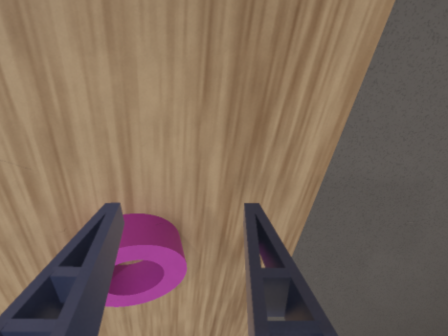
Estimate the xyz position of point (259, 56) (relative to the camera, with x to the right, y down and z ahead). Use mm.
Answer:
(13, -41, 147)

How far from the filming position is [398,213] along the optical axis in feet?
0.849

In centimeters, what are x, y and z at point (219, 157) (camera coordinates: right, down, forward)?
(-0.2, -0.5, 17.8)

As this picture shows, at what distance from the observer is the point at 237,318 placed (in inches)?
12.05

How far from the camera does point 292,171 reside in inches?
7.81

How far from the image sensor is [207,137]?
0.549 ft

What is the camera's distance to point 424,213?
0.268 metres

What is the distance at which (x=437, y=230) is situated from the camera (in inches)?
11.57

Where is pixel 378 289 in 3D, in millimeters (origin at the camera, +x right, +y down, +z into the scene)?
(138, 109, 346)

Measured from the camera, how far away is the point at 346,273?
0.303m

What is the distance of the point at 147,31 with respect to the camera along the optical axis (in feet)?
0.423

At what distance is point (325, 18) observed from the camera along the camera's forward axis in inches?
5.67

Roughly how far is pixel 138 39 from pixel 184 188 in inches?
3.03
